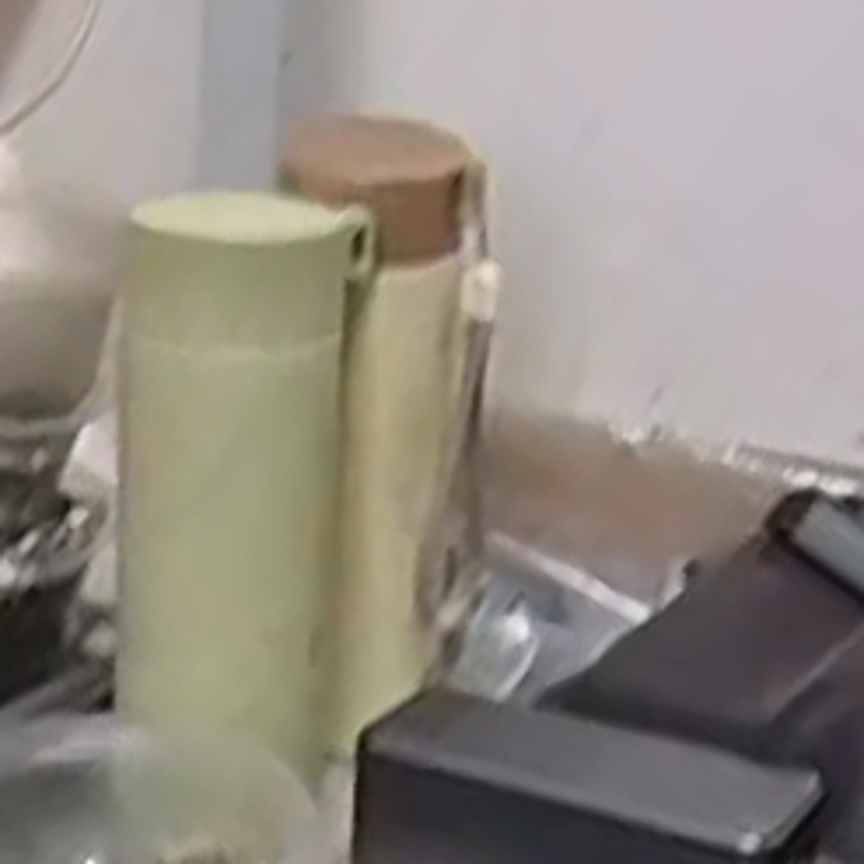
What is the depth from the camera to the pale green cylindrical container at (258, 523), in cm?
63.7
